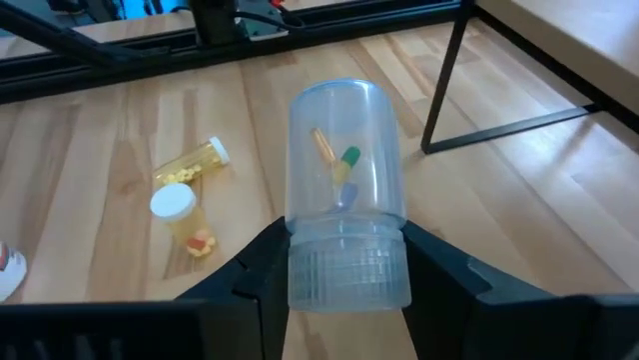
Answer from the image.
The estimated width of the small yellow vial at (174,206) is 0.9 inches.
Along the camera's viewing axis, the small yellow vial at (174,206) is 7.9 inches out.
